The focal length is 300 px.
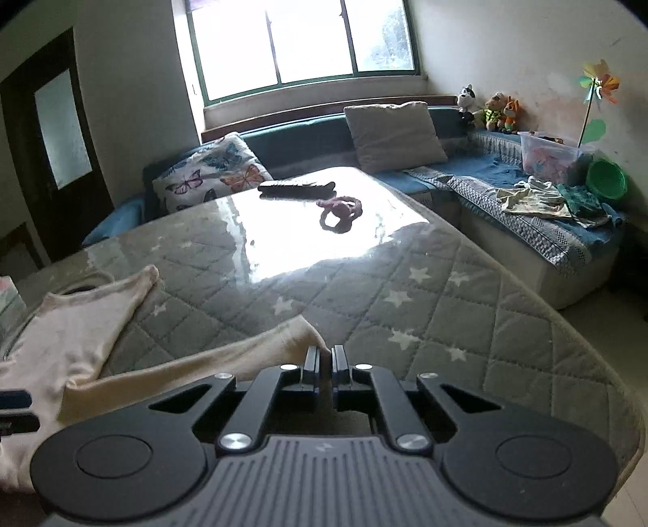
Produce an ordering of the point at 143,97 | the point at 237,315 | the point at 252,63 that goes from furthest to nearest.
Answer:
the point at 252,63, the point at 143,97, the point at 237,315

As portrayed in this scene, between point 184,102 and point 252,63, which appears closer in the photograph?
point 184,102

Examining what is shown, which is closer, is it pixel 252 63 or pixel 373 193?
pixel 373 193

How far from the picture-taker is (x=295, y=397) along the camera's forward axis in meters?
0.091

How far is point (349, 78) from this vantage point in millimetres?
2204

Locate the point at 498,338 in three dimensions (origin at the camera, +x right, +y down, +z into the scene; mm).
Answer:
(126, 42, 190)

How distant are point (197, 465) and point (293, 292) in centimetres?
23.3

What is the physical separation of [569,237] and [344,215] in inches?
38.15

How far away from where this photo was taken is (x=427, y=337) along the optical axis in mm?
206

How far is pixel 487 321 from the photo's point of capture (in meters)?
0.206

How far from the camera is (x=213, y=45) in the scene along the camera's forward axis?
1884 millimetres

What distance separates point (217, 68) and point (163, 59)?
2.637ft

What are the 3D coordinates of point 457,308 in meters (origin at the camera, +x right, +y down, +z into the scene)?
(0.107, 0.022, 0.225)

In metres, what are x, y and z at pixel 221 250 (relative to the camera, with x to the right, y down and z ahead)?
(-0.138, -0.041, 0.388)

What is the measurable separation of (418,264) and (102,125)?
2.239 m

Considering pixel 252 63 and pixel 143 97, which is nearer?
pixel 143 97

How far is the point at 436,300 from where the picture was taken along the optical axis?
0.775 feet

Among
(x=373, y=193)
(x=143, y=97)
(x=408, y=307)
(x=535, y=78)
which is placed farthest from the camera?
(x=143, y=97)

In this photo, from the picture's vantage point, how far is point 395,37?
83.52 inches

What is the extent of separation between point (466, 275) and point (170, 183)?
5.358 ft

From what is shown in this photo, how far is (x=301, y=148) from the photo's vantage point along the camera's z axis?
1767 mm

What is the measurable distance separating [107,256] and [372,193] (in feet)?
1.668

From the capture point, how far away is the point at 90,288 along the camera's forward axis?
38.0 centimetres
